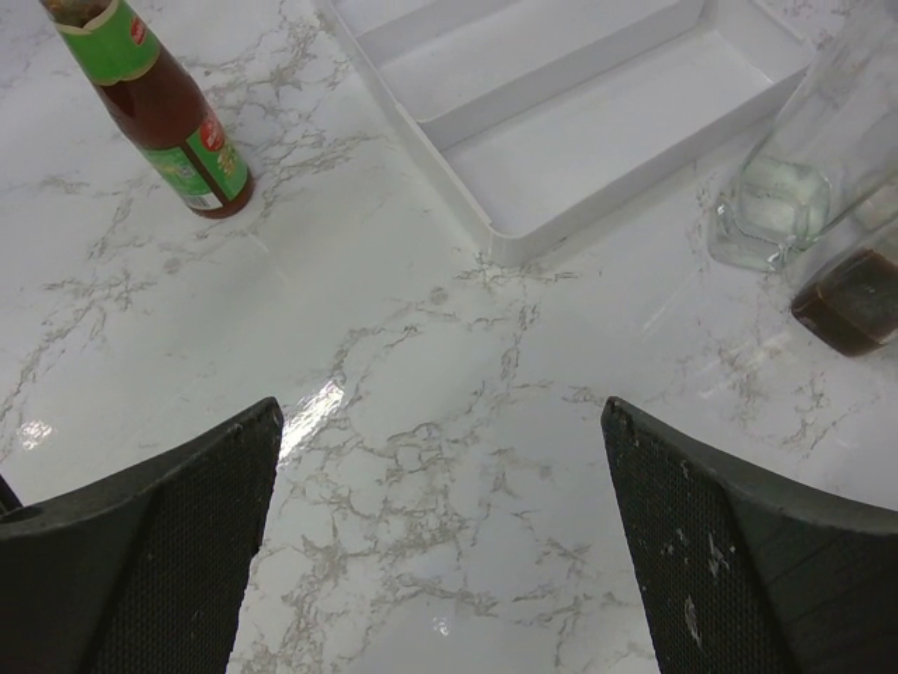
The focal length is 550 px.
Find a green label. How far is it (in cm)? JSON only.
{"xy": [114, 48], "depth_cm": 27.1}
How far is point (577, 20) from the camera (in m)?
0.444
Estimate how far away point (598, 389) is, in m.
0.349
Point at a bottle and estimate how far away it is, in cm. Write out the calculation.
Position in the image: (155, 101)
Edges: (118, 124), (185, 70)
Size in the image = √((185 − 118)² + (124 − 70)²) = 86 px
Actual size ≈ 4.9 cm
Distance from the camera = focal length × actual size / size in the image = 550 × 4.9 / 86 = 31.3 cm
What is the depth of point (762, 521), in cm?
7.5
